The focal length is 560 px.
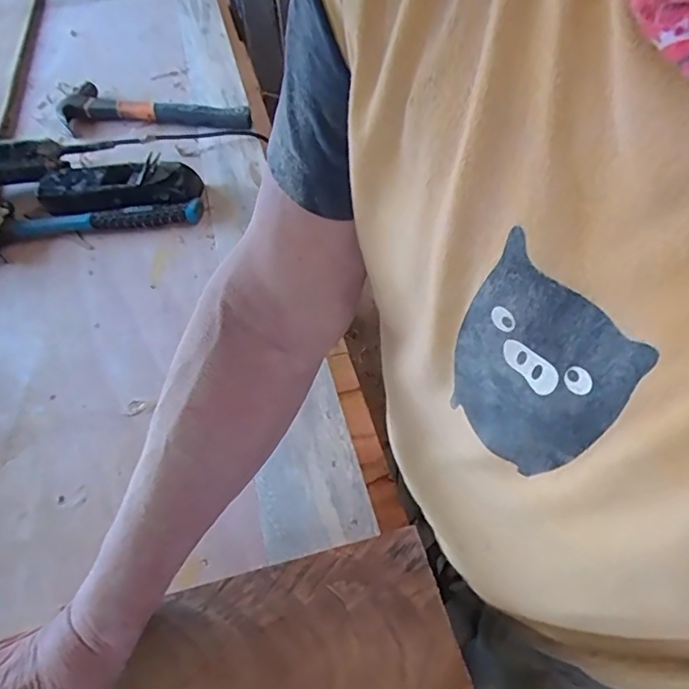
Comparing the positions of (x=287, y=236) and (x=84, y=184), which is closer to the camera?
(x=287, y=236)

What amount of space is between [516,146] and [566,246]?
0.121 ft

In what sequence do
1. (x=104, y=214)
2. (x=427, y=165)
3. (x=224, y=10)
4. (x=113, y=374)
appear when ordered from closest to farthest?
1. (x=427, y=165)
2. (x=113, y=374)
3. (x=104, y=214)
4. (x=224, y=10)

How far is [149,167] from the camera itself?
73.0cm

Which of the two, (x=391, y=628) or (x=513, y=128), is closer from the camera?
(x=513, y=128)

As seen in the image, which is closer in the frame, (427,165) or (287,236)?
(427,165)

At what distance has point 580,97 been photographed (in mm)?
164

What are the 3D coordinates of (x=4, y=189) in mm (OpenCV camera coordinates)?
(-471, -215, 774)

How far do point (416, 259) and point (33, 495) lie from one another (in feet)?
1.370

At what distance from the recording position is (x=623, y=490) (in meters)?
0.224

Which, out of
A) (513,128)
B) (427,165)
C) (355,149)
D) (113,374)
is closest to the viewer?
(513,128)

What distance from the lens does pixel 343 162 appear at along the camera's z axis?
0.843ft

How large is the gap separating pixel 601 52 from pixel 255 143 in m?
0.751

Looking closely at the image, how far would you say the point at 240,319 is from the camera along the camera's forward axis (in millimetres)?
344

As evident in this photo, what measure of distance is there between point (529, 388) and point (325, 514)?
27.5 centimetres

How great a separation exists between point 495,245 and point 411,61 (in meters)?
0.073

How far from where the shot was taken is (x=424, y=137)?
21.4 cm

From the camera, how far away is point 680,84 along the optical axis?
14.2cm

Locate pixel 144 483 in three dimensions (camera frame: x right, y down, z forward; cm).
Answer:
(-12.8, 8.8, 35.6)

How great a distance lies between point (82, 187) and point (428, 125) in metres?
0.648

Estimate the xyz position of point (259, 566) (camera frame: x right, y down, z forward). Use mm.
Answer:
(-66, 173, 434)

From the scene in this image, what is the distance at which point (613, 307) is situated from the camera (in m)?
0.186

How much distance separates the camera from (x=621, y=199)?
0.544ft
